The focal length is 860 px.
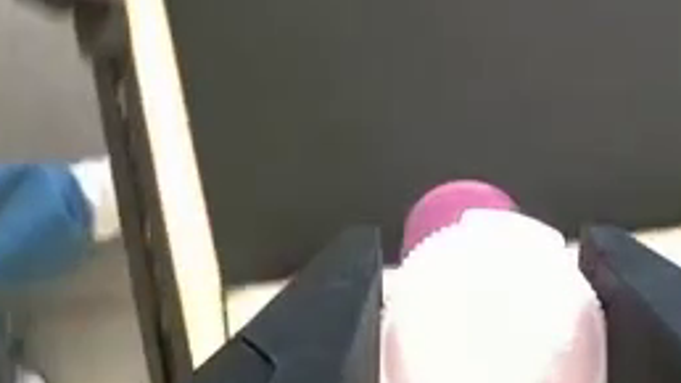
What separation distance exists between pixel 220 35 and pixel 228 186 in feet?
0.218

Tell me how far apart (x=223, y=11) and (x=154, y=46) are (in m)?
0.035

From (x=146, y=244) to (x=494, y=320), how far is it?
0.309m

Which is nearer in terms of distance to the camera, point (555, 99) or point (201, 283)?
point (555, 99)

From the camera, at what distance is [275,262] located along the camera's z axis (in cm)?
36.8

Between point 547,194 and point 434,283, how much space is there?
0.256 meters

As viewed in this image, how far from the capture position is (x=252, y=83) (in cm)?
37.7

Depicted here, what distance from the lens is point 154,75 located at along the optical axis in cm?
38.9

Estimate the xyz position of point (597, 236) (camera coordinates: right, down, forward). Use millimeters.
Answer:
(30, 5, 99)

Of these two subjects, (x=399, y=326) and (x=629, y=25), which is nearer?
(x=399, y=326)

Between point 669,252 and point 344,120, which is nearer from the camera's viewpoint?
point 669,252

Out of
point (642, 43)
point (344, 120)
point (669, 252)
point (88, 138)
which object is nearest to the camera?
point (669, 252)

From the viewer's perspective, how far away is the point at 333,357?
0.074 metres

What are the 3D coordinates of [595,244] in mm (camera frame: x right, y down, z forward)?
(29, 6, 98)

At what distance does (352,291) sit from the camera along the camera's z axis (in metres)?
0.087

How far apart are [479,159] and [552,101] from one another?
0.038 m

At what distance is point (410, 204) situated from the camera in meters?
0.355

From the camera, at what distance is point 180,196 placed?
38.2cm

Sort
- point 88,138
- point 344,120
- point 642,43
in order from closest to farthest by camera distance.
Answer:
point 642,43 < point 344,120 < point 88,138

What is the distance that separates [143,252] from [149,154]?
0.042 meters

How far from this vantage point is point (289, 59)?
0.373 m

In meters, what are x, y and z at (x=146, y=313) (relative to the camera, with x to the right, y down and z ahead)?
(-0.082, 0.051, 0.382)

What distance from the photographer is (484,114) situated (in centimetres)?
34.8
